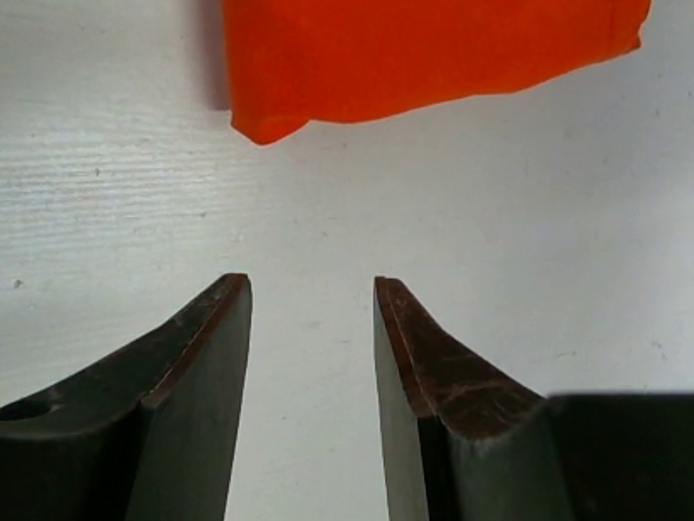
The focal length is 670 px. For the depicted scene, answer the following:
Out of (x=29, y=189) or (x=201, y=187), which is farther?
(x=201, y=187)

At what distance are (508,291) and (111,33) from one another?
0.25 metres

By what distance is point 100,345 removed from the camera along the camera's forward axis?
249 mm

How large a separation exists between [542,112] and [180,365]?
28.3cm

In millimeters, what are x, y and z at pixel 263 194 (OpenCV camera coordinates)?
(-33, -26, 261)

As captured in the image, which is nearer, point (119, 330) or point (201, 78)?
point (201, 78)

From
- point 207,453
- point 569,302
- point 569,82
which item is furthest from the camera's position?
point 569,302

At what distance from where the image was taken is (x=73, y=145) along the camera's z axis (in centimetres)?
21.4

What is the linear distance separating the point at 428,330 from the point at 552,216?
281 mm

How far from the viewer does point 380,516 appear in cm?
39.2

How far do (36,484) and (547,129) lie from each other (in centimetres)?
32.6

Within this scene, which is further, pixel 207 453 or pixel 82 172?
pixel 82 172

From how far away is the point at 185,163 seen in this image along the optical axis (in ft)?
0.78

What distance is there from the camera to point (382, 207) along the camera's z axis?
0.30 m

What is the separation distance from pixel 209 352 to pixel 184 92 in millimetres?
142

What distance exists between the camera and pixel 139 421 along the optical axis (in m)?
0.07

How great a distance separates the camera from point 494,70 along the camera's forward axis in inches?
10.28

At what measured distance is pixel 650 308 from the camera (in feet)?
1.56

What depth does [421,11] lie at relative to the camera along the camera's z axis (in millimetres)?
230

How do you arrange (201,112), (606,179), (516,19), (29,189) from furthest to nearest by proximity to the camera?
(606,179) > (516,19) > (201,112) > (29,189)

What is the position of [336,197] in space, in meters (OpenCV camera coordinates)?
(-0.004, -0.027, 0.282)

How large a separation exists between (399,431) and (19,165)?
0.537 ft

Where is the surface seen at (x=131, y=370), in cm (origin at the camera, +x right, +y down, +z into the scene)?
(-3.0, 1.5, 9.2)
